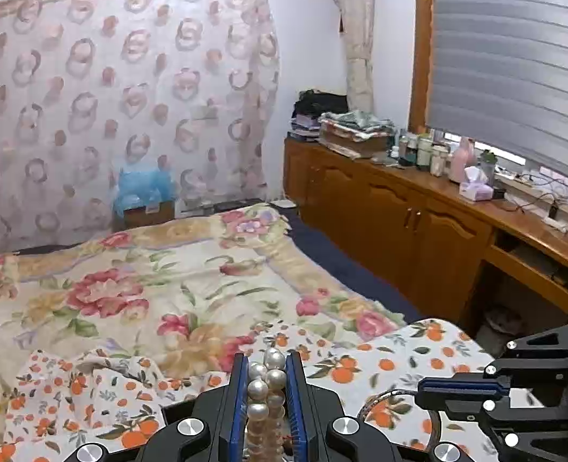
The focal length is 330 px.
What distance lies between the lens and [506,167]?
145.0cm

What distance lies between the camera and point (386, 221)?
5.332ft

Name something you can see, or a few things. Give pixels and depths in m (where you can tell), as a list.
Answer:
- wooden cabinet (402,226): 1.541 m
- white pearl necklace (265,398)

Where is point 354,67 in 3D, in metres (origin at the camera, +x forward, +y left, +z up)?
(1.940, -0.463, 1.078)

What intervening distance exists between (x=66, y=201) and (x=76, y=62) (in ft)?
2.711

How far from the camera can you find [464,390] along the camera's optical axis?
0.157 metres

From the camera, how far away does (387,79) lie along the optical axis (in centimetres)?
192.3

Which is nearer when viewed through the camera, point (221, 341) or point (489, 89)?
point (221, 341)

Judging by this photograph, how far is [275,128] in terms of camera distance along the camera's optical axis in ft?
7.284

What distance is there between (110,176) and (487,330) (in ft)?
7.302

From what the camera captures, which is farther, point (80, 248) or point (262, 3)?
point (262, 3)

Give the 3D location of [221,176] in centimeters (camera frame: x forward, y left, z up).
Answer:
(209.7, 39.7, 35.8)

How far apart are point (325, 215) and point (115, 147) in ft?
4.435

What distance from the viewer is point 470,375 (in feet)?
0.556

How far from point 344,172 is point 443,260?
76.3cm

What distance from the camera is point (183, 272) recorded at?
105.4 centimetres

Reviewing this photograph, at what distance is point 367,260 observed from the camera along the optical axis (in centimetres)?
180.3

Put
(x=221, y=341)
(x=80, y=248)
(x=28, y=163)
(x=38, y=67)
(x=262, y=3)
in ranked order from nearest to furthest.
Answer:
(x=221, y=341), (x=80, y=248), (x=38, y=67), (x=28, y=163), (x=262, y=3)
